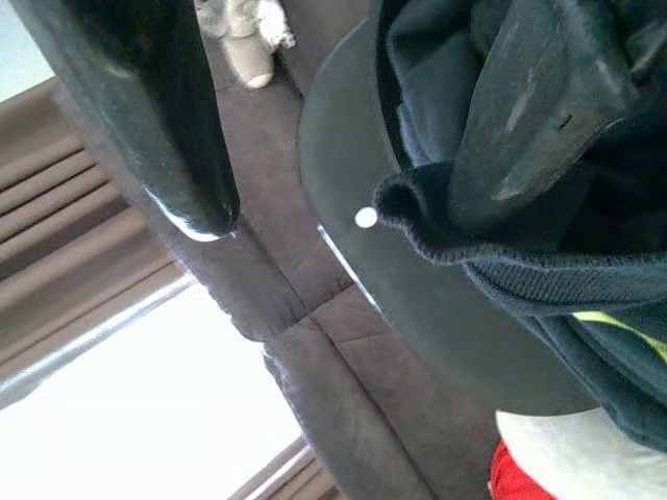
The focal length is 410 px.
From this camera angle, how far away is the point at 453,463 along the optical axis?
920 mm

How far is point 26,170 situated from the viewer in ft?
3.188

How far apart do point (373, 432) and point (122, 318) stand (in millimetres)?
722

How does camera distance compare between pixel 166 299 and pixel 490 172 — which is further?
pixel 166 299

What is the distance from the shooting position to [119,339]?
1.121 meters

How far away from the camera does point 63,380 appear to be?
1.101m

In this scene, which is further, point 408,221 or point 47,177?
point 47,177

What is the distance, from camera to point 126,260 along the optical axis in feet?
3.593

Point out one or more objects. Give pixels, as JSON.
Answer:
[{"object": "garment", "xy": [500, 271]}]

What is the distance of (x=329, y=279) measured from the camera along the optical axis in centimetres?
95.2

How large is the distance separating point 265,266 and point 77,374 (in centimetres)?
64.1

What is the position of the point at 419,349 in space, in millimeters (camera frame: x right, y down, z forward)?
(84, 94, 403)

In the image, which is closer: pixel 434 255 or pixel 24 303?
pixel 434 255

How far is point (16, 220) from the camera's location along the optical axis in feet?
3.238

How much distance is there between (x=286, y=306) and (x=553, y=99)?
923 millimetres

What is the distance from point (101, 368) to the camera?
3.741 feet

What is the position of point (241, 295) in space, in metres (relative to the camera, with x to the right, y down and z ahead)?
(-0.213, 0.096, 0.960)
